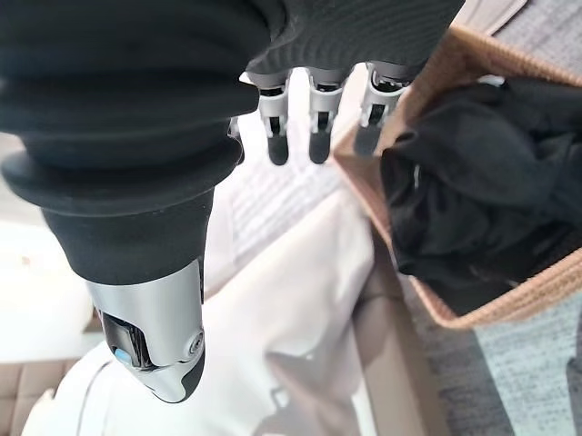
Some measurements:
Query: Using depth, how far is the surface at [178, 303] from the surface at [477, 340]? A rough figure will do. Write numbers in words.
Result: Fifty-eight centimetres.
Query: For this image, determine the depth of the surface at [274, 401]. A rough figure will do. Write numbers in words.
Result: Thirty-six centimetres.
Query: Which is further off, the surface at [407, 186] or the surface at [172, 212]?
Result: The surface at [407, 186].
